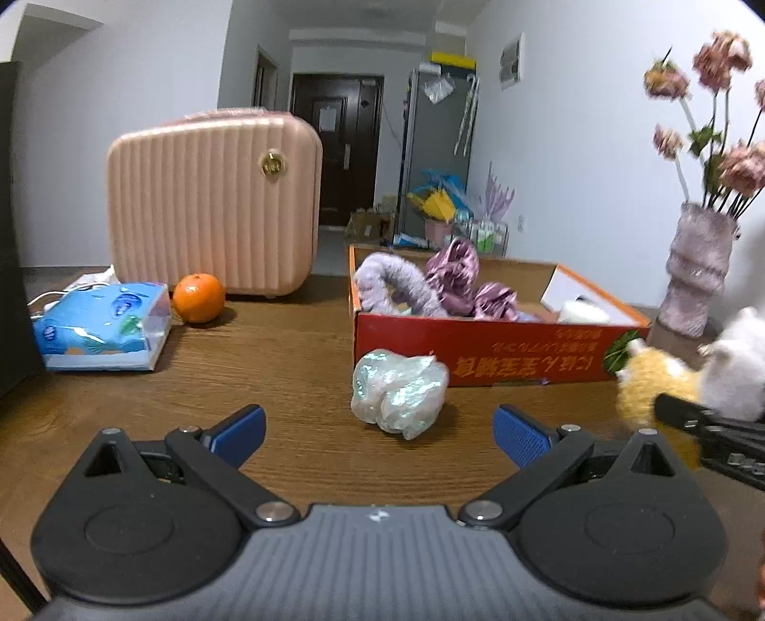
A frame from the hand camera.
Question: Based on this photo, what's the distance between the blue tissue pack @ (113, 326) and the shiny plastic bag @ (399, 393) (cm)?
Answer: ~25.7 cm.

Question: Distance of the blue tissue pack from the lens (cm)?
Answer: ~25.5 cm.

Question: How far should the jaws open to grab the shiny plastic bag @ (399, 393) (cm)?
Answer: ~6.2 cm.

Question: which is nearer, the pink ribbed case or the shiny plastic bag @ (399, 393)
Answer: The shiny plastic bag.

Question: Find the depth of the cardboard box @ (479, 352). [cm]
Answer: ~29.3 cm.

